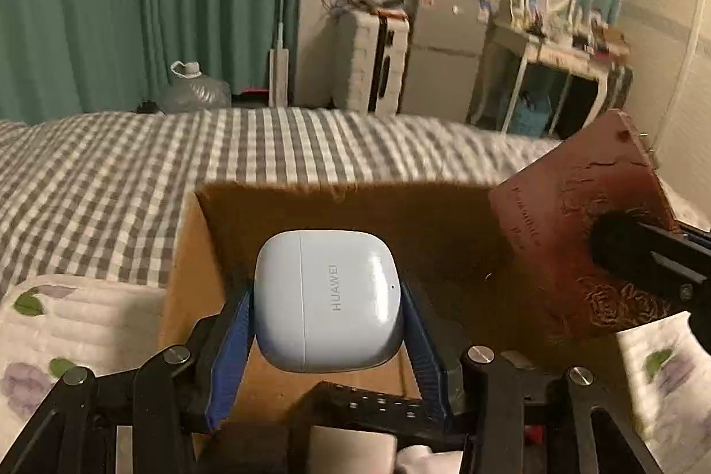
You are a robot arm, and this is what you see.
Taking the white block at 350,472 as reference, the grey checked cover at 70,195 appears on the left side in the photo.
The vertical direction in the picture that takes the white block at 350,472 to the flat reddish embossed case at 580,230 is up.
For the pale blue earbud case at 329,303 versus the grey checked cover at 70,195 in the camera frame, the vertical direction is down.
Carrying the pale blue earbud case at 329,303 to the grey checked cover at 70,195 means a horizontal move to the left in the frame.
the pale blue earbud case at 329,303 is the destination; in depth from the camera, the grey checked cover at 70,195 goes closer
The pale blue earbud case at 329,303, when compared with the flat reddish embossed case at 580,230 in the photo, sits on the left.
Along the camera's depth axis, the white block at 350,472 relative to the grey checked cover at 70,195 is closer.
